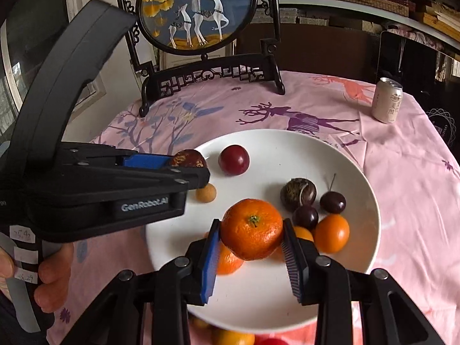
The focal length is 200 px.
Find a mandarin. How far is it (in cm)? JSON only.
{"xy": [252, 233], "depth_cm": 10.3}
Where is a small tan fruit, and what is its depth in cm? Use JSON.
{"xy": [205, 194], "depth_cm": 22.4}
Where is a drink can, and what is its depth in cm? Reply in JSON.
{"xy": [388, 100], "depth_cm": 31.2}
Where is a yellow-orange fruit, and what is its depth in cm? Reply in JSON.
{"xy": [233, 343], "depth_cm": 11.1}
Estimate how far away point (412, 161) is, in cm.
25.4
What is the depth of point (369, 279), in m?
0.06
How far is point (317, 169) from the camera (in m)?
0.26
